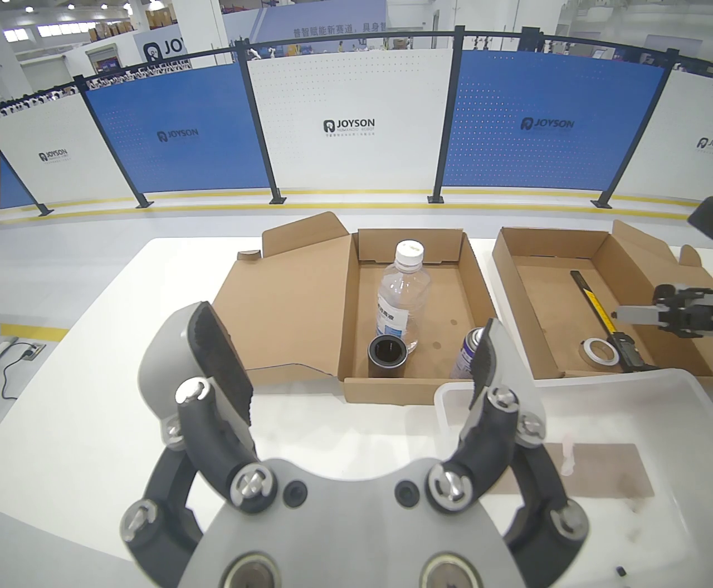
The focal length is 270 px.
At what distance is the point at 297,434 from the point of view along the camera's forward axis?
1.129ft

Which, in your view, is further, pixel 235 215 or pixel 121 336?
pixel 235 215

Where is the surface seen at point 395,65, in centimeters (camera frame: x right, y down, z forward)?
(30.1, -164.0, 174.4)

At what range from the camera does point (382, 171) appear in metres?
2.274

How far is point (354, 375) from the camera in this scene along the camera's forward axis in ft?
1.286

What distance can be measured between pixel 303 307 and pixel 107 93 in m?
2.983

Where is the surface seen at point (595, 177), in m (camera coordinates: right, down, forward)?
(2.010, -1.060, 2.057)

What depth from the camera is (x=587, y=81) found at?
1.620 m

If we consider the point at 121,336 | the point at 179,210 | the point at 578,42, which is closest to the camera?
the point at 121,336

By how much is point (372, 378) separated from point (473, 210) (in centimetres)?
228.4

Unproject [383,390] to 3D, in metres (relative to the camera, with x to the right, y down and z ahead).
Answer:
(0.040, 0.106, 0.331)

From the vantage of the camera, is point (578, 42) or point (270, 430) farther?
point (578, 42)

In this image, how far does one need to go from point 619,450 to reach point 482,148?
2.353 m

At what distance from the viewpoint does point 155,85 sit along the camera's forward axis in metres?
1.910

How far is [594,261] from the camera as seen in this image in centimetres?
51.7

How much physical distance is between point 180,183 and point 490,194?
2.922 m

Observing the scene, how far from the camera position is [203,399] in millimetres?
77

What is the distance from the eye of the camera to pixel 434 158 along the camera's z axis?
2.149 m

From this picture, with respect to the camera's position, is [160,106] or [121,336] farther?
[160,106]

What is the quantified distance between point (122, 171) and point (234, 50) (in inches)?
65.35

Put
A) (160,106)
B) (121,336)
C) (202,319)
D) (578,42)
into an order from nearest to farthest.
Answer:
(202,319)
(121,336)
(578,42)
(160,106)

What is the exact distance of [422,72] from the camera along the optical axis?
174.8 cm

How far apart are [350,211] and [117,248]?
6.594 ft
